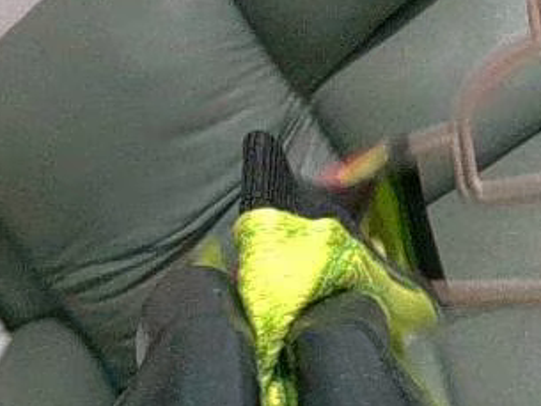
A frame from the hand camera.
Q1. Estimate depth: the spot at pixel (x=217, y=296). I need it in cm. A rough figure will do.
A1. 8 cm

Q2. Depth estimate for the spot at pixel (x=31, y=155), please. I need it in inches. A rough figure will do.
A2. 39 in

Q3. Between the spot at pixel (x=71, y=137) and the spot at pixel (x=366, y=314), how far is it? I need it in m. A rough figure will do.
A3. 0.94 m

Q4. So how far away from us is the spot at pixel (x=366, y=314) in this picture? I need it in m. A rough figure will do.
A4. 0.08 m

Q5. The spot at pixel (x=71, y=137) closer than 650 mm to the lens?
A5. No

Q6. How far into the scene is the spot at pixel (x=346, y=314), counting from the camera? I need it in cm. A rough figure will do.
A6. 8 cm

